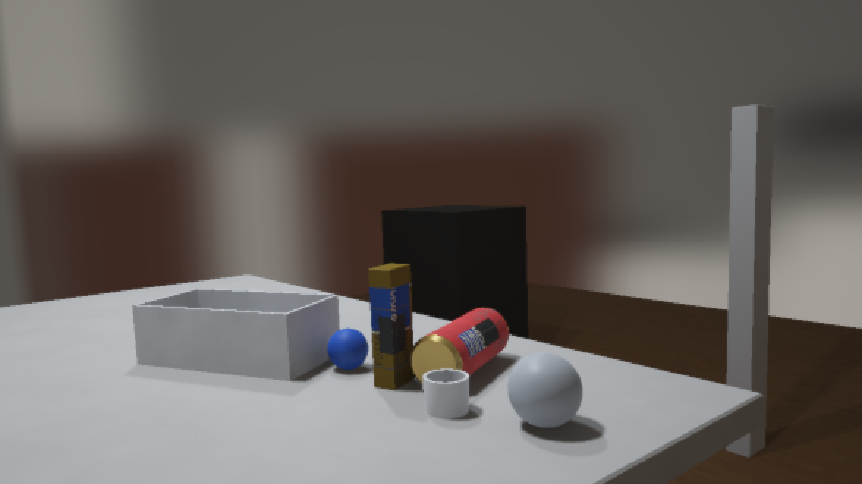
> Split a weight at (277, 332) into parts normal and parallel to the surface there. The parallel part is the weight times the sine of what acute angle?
90 degrees
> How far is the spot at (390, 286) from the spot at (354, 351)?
10.0 cm
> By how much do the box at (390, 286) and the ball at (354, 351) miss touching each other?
3.5 cm
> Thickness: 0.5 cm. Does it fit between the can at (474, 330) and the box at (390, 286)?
yes
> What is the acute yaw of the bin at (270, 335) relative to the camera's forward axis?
69 degrees
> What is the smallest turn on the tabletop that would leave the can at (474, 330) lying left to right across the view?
64 degrees
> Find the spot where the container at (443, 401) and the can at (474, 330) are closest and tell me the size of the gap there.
1.6 cm
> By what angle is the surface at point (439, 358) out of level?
90 degrees
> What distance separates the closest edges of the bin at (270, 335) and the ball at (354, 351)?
1.6 cm
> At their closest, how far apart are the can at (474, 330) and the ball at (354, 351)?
6.7 cm
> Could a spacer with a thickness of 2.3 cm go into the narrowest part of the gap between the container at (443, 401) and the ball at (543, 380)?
yes
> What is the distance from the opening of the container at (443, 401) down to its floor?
2.5 cm
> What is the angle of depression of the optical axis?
6 degrees
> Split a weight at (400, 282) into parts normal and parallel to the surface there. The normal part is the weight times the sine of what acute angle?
0 degrees
